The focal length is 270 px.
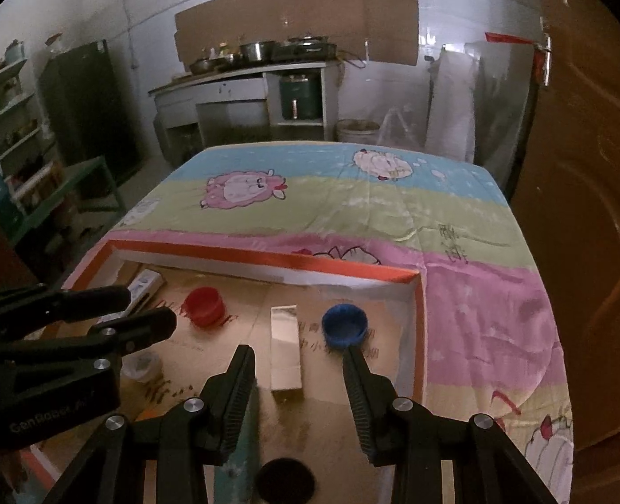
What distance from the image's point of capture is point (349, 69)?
4.976 feet

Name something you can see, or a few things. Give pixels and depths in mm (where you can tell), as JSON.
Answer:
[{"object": "shallow orange-rimmed tray", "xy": [262, 259], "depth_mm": 204}, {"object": "black cap", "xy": [286, 481], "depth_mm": 100}, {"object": "blue cap", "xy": [344, 326], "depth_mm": 176}, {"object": "gold box", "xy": [286, 346], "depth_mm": 155}, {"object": "teal box", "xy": [237, 457]}]

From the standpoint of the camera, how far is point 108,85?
1635 millimetres

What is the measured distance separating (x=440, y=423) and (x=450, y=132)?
1.289 m

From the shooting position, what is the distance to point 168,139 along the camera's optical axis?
1746mm

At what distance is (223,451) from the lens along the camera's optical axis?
6.0 centimetres

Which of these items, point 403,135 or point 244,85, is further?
point 244,85

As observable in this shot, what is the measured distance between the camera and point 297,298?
0.671 ft

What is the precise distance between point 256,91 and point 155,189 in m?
1.272

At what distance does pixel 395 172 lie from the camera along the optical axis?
0.364 m

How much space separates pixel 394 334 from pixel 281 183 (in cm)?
24.7

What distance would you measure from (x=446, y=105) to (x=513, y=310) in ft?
3.818

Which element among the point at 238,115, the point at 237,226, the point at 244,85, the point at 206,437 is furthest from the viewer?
the point at 238,115

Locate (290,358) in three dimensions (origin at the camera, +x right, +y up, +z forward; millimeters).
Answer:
(-11, -61, 148)

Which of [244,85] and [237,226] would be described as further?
[244,85]

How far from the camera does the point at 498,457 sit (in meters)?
0.046

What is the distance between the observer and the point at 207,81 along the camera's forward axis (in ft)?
4.402

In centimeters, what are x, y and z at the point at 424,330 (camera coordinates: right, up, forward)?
(6.7, -4.4, 14.4)
